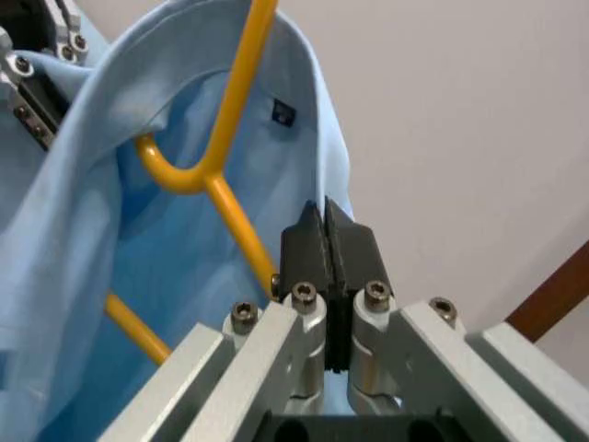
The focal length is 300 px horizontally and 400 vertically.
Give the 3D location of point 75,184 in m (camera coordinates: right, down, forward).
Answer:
(-0.095, -0.013, 0.131)

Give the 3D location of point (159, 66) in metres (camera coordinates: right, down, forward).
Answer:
(-0.064, -0.057, 0.145)

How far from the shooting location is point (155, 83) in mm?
147

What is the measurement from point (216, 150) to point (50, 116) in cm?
10.4

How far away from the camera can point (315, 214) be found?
0.127 m

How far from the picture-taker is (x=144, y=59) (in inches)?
5.50

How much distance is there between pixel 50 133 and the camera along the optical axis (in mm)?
165

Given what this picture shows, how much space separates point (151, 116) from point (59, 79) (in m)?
0.065

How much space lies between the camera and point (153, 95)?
0.148 metres

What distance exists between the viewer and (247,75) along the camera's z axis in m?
0.126

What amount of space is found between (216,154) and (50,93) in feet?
0.359

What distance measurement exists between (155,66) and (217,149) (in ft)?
0.148

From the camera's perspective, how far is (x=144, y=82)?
0.472 feet

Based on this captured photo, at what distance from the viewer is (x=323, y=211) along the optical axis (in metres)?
0.129
